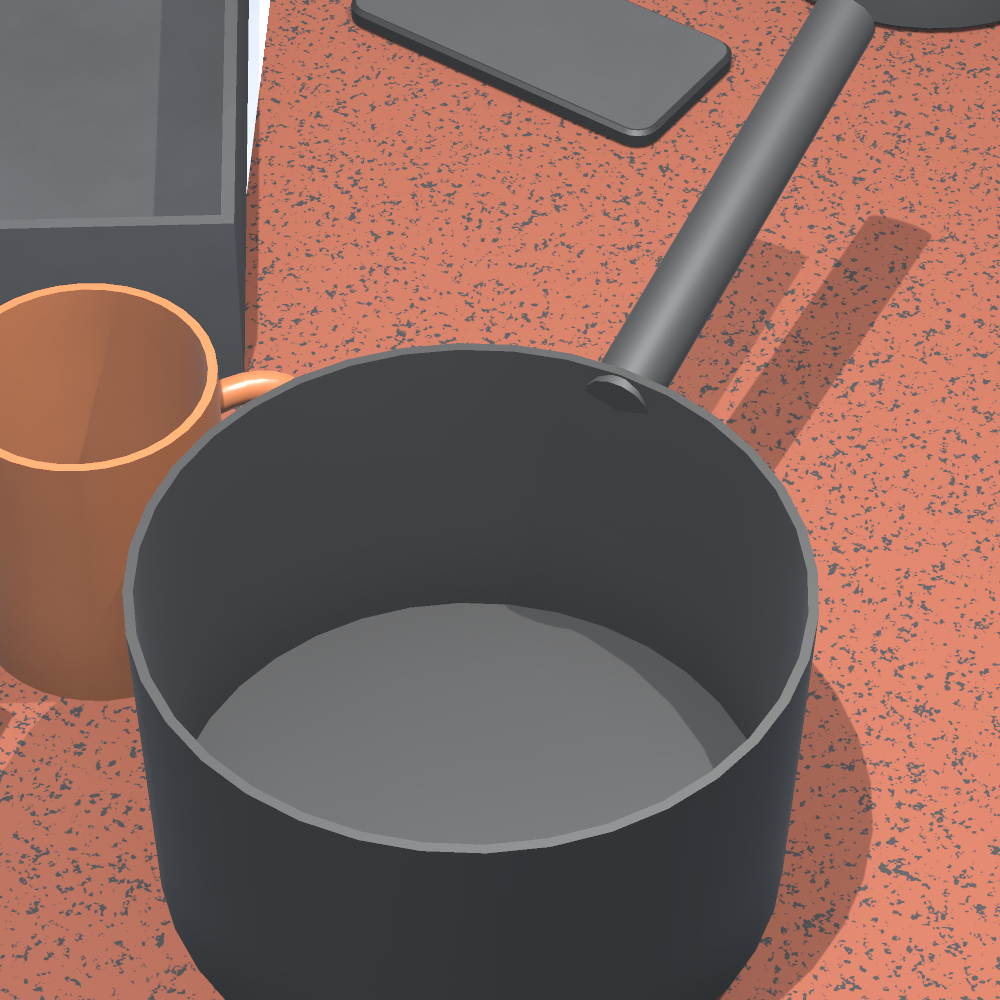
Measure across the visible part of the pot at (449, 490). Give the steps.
True size ≈ 18.7 cm
Edges: (174, 464), (804, 525)
Size in pixels = √((804 - 174)² + (525 - 464)²) = 633 px
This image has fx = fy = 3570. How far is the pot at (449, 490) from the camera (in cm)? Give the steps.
Distance = focal length × true size / size in pixels = 3570 × 18.7 / 633 = 105.5 cm
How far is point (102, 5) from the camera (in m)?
1.392
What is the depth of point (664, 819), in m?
0.969
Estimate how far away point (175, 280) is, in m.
1.211
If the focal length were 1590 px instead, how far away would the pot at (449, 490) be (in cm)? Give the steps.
Distance = focal length × true size / size in pixels = 1590 × 18.7 / 633 = 47.0 cm
